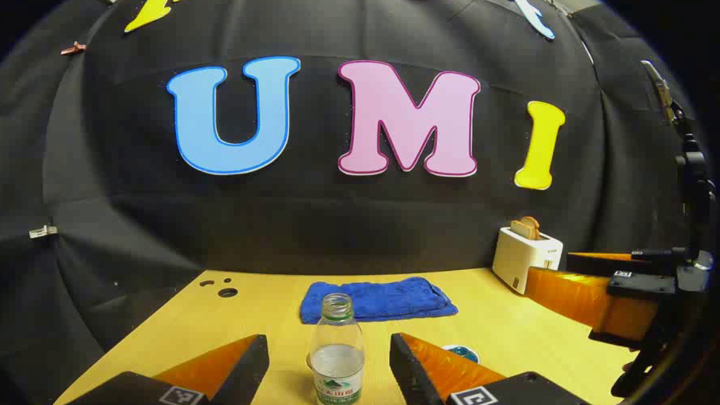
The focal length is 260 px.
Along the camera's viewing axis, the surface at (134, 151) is 19.0 inches out.
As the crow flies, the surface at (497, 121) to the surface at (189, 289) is 38.9 inches.
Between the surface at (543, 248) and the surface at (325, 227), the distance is 23.2 inches.
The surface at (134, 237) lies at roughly 20.8 inches from the camera.
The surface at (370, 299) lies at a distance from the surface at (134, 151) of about 29.6 inches.
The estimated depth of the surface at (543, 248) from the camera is 21.6 inches.
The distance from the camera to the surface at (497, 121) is 24.1 inches.
